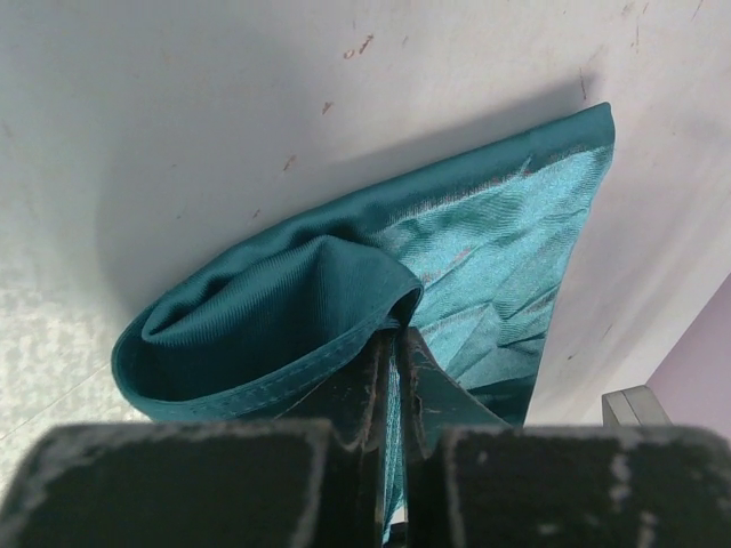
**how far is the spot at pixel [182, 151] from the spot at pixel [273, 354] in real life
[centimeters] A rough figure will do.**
My estimate is 5 cm.

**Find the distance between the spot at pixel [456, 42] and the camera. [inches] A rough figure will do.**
Looks like 5 in.

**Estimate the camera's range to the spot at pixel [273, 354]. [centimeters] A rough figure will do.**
Somewhere near 13 cm.

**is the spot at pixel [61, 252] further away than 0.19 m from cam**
no

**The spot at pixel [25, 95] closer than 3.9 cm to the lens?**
no

